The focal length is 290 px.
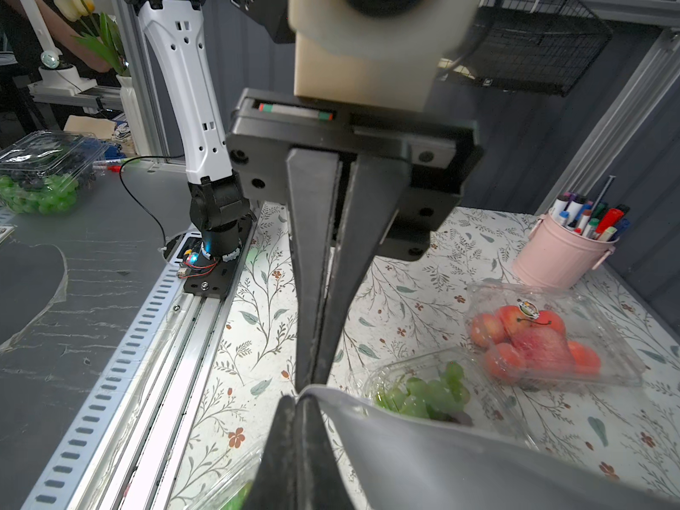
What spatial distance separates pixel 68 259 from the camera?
0.420 metres

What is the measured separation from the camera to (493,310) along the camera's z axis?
1.483 feet

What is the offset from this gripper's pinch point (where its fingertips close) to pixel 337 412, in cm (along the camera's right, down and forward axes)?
(1.2, -0.7, -1.2)

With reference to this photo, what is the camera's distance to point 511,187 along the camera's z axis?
0.794 metres

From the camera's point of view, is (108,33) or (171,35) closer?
(171,35)

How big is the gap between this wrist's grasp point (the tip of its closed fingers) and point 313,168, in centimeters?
7.8

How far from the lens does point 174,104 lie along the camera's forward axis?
1.120 ft

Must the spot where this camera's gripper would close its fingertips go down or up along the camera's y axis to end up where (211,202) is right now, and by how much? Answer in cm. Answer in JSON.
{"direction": "up", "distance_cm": 12.1}

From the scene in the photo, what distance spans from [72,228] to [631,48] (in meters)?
1.109

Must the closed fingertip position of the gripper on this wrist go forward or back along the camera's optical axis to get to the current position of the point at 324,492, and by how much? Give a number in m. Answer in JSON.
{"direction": "back", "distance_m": 0.037}

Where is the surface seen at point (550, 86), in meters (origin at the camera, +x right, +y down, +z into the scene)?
(0.325, -0.248, 0.497)

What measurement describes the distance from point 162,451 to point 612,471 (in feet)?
1.608

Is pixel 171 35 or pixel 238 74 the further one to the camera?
pixel 238 74

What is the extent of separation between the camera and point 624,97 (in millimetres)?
666

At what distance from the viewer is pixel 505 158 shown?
0.746m

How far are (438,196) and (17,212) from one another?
0.749m

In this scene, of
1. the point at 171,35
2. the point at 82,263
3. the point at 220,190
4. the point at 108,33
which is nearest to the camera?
the point at 171,35

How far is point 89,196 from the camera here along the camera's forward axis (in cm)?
54.0

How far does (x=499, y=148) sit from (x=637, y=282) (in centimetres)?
36.1

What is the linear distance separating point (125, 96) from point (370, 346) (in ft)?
2.490

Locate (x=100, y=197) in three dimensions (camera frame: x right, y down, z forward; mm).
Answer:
(-512, -115, 543)

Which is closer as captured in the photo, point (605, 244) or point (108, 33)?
point (605, 244)

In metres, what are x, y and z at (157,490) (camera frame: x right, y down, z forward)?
(-0.179, 0.215, 0.259)

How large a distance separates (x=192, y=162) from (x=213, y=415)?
303mm

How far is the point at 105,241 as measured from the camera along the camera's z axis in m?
0.461

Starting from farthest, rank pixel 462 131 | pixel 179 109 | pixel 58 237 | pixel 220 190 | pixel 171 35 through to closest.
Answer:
1. pixel 58 237
2. pixel 220 190
3. pixel 179 109
4. pixel 171 35
5. pixel 462 131

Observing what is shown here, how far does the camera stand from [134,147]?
2.279 ft
